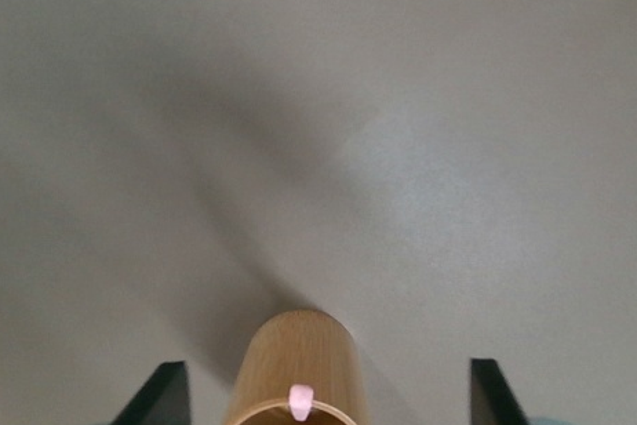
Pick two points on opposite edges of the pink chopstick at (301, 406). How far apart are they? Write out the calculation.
Actual span ~ 1.7 cm
Edge pixels: (301, 384), (301, 421)
Span in the image = 421 - 384 = 37 px
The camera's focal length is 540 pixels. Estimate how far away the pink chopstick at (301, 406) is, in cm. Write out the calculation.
Distance = focal length * actual span / span in the image = 540 * 1.7 / 37 = 24.8 cm
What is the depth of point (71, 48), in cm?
34.1
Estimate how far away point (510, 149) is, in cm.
36.5
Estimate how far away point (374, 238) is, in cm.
36.5
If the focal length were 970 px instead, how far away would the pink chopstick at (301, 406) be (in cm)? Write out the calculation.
Distance = focal length * actual span / span in the image = 970 * 1.7 / 37 = 44.6 cm
